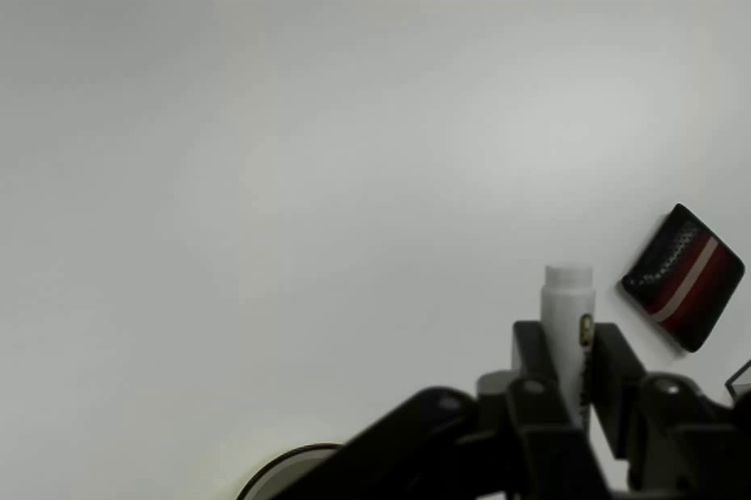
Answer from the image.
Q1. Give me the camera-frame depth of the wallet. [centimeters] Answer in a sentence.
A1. Along the camera's viewing axis, the wallet is 50.7 cm out.

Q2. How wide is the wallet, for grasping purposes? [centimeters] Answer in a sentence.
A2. In reality, the wallet is 8.6 cm wide.

